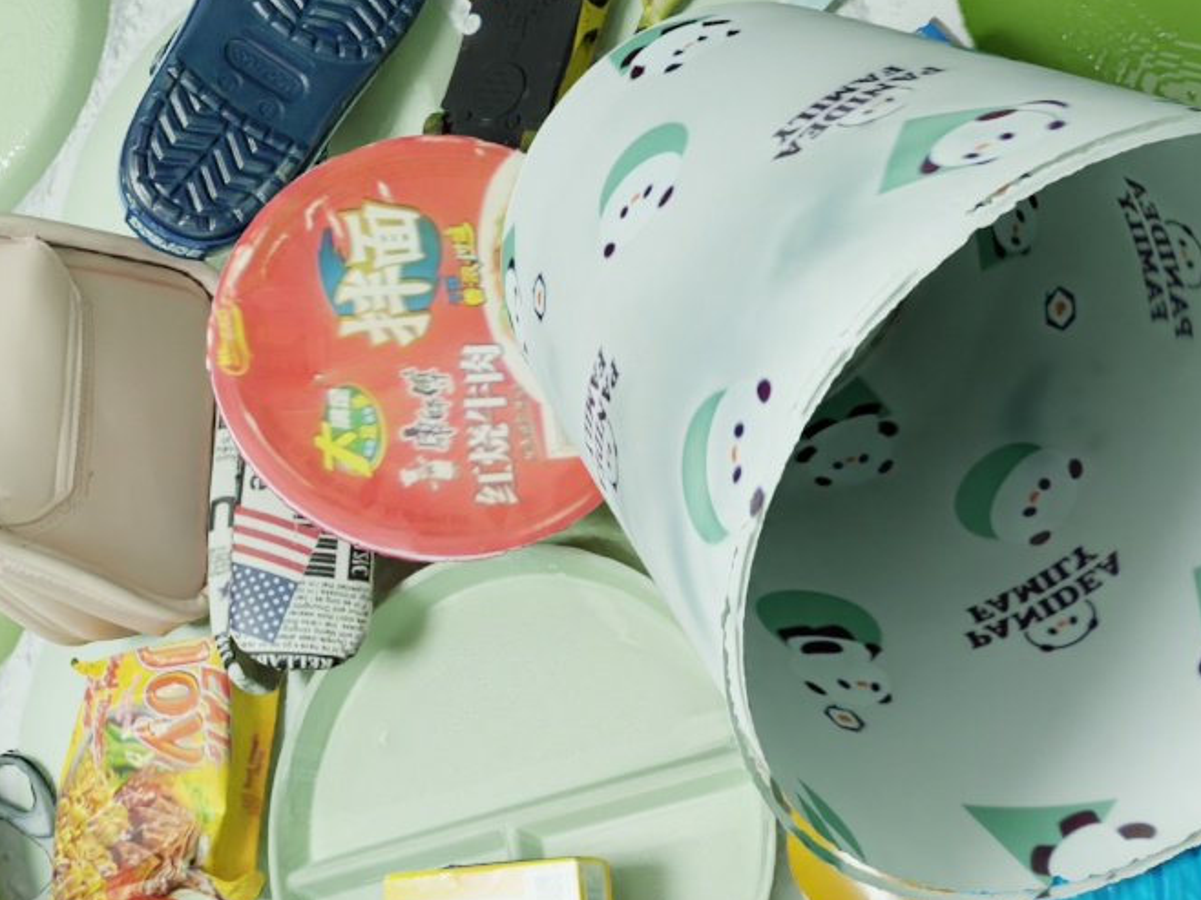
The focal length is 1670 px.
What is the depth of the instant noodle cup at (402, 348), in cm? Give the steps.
Endpoints: (362, 146), (459, 561)
Actual size ≈ 18.3 cm
Size in pixels = √((459 − 362)² + (561 − 146)²) = 426 px
Depth = focal length × actual size / size in pixels = 1670 × 18.3 / 426 = 71.7 cm
